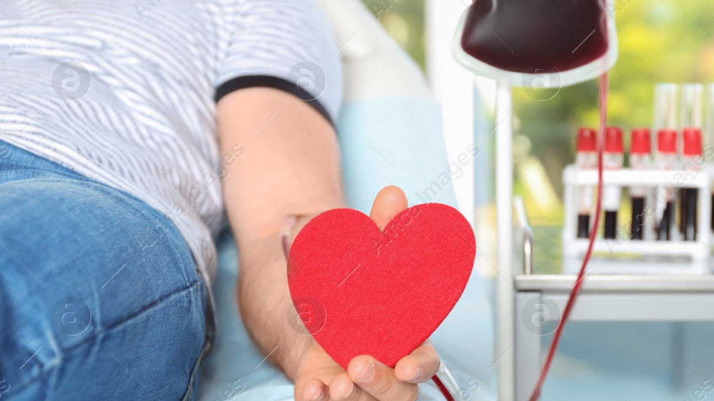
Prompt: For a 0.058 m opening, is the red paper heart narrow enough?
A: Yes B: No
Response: B

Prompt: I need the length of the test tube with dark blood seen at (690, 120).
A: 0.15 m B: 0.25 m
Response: A

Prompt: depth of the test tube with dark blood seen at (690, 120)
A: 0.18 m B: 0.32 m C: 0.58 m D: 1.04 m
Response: D

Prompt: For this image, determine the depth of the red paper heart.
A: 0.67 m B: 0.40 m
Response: A

